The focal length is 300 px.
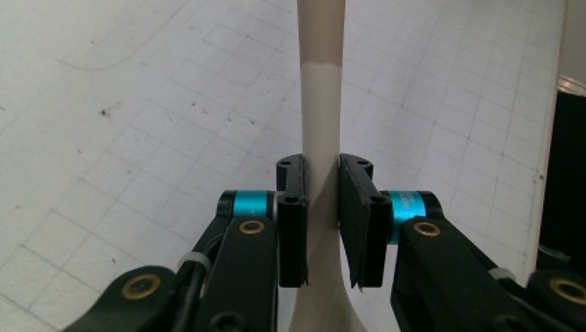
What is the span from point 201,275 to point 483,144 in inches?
7.92

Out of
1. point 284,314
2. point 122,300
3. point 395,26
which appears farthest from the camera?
point 395,26

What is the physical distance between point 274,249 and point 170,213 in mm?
115

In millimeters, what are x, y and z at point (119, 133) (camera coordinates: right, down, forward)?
(-102, -19, 176)

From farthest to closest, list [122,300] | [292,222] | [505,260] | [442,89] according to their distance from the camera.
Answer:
[442,89], [505,260], [292,222], [122,300]

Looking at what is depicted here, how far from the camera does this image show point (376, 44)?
0.735 feet

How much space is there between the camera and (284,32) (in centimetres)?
22.0

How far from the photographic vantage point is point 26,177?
0.160m

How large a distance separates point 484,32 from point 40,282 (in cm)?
33.5

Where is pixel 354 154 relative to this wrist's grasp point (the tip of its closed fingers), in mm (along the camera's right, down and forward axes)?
(28, -15, 71)

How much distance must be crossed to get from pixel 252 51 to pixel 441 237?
7.23 inches

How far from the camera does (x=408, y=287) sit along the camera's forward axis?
70 mm

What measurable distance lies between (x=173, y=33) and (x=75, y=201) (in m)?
0.127

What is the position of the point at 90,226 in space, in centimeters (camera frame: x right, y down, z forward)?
(-10.4, 3.1, 15.3)

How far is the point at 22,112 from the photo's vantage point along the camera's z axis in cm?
17.5

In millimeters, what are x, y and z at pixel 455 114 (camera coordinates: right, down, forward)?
(111, -36, 205)

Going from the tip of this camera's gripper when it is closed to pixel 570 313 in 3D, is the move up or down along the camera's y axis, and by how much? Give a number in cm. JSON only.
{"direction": "down", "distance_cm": 1.8}

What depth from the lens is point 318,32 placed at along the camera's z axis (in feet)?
0.310

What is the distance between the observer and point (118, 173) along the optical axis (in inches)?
6.52

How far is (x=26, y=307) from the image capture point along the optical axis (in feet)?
0.447

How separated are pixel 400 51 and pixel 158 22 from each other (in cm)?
17.7

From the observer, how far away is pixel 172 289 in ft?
0.176

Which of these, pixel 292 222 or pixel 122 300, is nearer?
pixel 122 300

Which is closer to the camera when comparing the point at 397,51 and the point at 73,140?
the point at 73,140

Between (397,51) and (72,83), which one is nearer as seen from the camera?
(72,83)

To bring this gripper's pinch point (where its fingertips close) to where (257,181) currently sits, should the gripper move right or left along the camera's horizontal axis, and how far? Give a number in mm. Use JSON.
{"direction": "left", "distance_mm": 30}

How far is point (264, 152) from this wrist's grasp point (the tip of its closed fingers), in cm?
7.3
